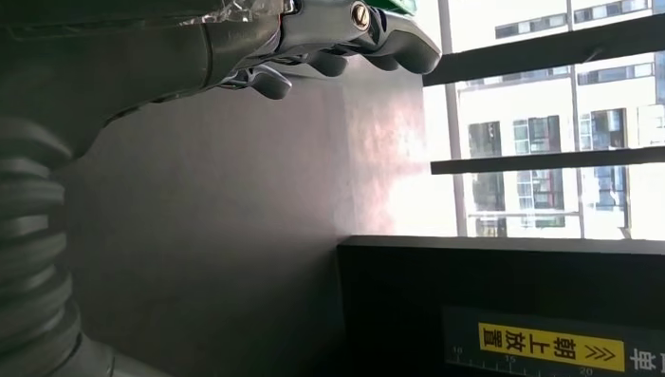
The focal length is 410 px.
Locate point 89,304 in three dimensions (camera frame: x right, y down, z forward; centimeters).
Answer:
(-9.6, 4.6, 16.2)

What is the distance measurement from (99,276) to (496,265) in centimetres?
23.9

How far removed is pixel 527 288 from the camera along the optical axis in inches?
10.82

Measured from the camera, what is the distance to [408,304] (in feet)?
1.045

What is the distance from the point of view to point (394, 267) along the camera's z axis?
0.322 metres

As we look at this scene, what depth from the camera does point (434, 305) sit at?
308 mm

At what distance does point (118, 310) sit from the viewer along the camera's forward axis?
0.568 feet

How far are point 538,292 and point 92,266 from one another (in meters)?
0.259

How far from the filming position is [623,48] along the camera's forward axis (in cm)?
168.3

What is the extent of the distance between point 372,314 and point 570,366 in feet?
0.463

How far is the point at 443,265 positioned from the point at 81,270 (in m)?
0.230

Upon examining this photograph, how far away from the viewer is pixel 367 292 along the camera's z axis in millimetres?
336

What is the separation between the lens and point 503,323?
28.5cm

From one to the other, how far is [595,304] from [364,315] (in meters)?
0.165

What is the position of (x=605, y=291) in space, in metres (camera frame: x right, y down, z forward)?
(0.170, 0.064, 0.253)

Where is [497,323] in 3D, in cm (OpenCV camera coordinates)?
(11.6, 9.4, 28.7)

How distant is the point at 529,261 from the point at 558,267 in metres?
0.017

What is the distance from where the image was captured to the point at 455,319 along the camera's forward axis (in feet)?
0.989
